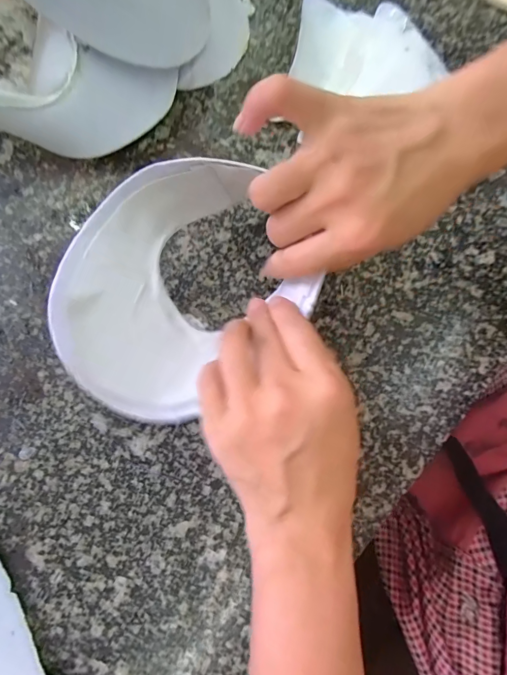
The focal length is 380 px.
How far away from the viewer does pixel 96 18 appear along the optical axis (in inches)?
9.21

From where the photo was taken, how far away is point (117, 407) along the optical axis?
213 millimetres

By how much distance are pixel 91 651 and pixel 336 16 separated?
0.466 metres

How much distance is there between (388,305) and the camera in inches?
10.17

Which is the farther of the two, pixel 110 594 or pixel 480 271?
pixel 480 271

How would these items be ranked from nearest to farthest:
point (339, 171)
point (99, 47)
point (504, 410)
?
point (339, 171) → point (99, 47) → point (504, 410)

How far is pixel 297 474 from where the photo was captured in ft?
0.548

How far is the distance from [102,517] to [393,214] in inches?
9.22

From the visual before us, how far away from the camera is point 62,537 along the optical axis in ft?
0.760

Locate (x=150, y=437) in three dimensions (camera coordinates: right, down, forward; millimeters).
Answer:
(-65, 63, 243)

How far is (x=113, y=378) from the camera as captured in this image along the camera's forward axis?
0.213 meters

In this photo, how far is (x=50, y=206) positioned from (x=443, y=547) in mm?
419

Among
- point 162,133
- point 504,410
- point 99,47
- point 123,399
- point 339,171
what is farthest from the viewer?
point 504,410

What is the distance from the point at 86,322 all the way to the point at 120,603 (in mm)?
166

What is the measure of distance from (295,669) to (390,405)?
147 mm

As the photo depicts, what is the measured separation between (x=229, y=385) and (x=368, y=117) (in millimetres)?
134

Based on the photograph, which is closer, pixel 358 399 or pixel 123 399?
pixel 123 399

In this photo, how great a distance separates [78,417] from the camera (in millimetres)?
245

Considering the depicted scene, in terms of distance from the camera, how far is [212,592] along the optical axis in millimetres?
225

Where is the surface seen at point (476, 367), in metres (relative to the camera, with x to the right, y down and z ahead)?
(0.146, 0.020, 0.251)

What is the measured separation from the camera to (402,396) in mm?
247

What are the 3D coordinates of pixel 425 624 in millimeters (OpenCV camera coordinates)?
(133, 221, 294)

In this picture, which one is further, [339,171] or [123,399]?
[123,399]
